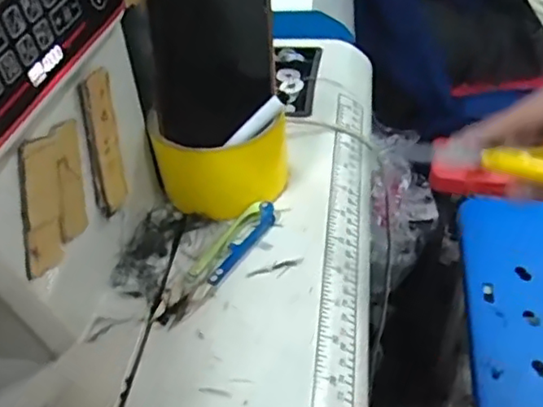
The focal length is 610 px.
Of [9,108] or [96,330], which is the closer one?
[9,108]

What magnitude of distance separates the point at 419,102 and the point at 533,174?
61.1cm

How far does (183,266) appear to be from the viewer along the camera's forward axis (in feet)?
1.220

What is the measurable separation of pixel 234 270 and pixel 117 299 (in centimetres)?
6.9

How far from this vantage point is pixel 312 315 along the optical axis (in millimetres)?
341

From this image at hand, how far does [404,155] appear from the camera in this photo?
0.906 metres

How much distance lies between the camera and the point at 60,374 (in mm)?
322

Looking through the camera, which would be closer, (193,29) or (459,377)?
(193,29)

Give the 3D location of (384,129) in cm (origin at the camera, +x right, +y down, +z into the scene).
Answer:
(16.7, -10.8, 89.6)

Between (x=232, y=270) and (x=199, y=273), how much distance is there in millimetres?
20

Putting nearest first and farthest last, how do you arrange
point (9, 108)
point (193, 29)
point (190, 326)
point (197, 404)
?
point (9, 108), point (197, 404), point (190, 326), point (193, 29)

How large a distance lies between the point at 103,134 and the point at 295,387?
166 millimetres

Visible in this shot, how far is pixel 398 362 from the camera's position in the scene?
1.087 metres

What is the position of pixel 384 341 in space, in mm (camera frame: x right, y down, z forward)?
(199, 243, 1072)

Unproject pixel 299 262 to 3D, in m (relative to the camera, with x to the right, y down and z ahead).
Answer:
(0.017, 0.035, 0.367)

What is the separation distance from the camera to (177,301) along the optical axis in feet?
1.155

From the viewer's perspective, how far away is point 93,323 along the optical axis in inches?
13.71

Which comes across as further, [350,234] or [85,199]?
[350,234]

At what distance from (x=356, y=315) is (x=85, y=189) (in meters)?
0.167

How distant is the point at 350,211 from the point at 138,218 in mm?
140

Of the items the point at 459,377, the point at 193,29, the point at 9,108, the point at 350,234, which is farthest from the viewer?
the point at 459,377

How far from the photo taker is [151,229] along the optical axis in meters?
0.401

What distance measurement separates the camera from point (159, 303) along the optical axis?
1.157 feet
